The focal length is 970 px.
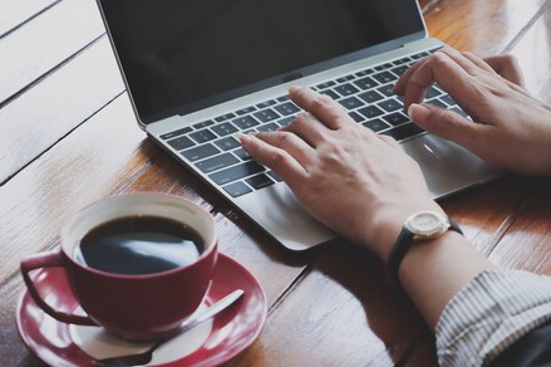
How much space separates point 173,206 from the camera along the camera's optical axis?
2.46ft

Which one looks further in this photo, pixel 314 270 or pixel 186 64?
pixel 186 64

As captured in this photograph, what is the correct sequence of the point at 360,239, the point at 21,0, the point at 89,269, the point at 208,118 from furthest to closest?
the point at 21,0 → the point at 208,118 → the point at 360,239 → the point at 89,269

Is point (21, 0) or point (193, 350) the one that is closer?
point (193, 350)

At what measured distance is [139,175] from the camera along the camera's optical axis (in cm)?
98

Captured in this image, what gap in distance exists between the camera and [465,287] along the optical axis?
2.46 feet

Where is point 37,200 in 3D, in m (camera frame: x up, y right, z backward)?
(-0.02, -0.23, -0.93)

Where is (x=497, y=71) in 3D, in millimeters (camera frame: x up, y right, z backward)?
(127, 250, -1085)

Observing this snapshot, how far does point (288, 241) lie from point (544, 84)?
1.46 ft

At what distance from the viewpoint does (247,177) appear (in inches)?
37.0

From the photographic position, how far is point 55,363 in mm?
708

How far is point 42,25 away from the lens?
1.22 m

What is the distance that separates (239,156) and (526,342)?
0.37m

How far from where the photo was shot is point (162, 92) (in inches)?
39.9

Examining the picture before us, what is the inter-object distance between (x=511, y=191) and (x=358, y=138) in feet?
0.54

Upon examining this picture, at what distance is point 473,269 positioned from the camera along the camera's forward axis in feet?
2.55

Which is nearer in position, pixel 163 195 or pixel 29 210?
pixel 163 195

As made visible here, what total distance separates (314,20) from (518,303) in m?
0.49

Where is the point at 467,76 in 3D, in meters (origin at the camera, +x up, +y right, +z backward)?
(0.11, 0.20, -1.01)

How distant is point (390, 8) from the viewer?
3.80 feet

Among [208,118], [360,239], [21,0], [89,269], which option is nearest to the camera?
[89,269]

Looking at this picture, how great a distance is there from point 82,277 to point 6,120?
0.43 meters

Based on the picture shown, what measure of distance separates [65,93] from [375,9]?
0.38 metres
